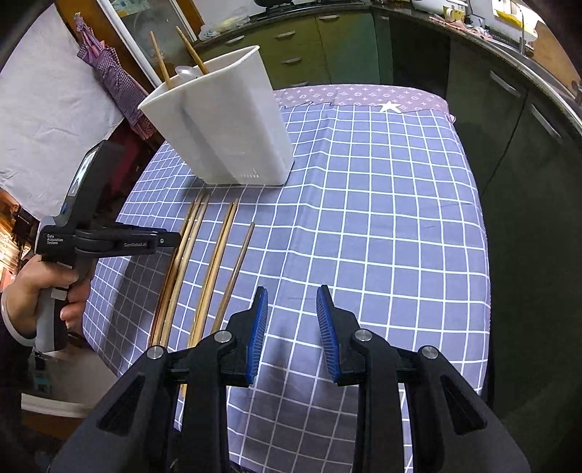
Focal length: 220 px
From this vantage point, how far off is the spot at pixel column 421, row 261, in centimeters?
18.3 cm.

From this vantage point, how far off is the spot at pixel column 360, row 107, in centimeters?
30.5 cm.

From this vantage point, how far off is the spot at pixel column 244, row 126, in centimeters?
18.5 cm.

